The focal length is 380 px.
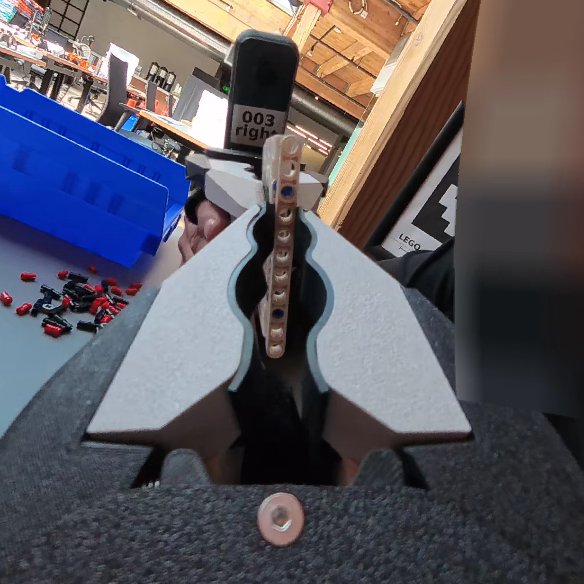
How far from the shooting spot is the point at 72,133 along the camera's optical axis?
517mm

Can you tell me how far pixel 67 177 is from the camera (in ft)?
1.191

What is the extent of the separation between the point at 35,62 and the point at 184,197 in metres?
3.629

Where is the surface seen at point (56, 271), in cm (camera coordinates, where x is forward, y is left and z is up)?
(34.0, 21.3, 2.2)

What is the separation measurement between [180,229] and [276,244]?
0.535m

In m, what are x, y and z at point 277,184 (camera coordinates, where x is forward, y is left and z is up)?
(0.128, 0.005, 0.038)

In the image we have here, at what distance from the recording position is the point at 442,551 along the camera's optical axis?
0.167ft

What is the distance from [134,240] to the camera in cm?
40.1

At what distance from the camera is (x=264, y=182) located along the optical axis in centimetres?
16.2

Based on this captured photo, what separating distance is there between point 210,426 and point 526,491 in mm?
51

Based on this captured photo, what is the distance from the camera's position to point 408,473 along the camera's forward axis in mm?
64

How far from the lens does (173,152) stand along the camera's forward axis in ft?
12.850

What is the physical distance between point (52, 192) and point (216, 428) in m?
0.396

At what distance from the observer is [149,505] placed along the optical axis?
0.054 meters

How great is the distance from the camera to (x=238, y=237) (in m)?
0.113

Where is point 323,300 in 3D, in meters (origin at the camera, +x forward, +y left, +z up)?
(0.099, -0.008, -0.001)
